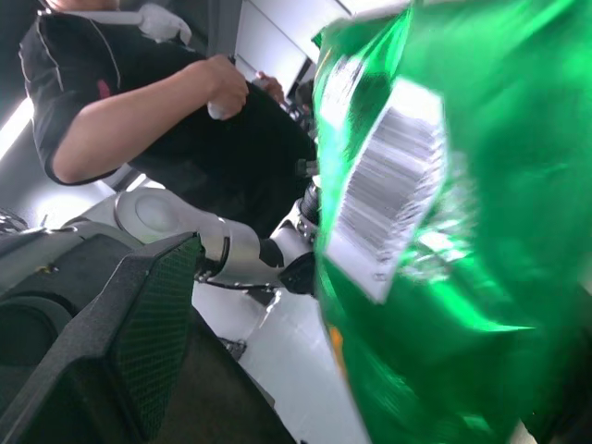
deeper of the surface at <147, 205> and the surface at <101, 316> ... surface at <147, 205>
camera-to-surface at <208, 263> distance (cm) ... 35.9
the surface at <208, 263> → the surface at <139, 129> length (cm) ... 34.5
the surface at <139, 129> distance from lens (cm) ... 59.3
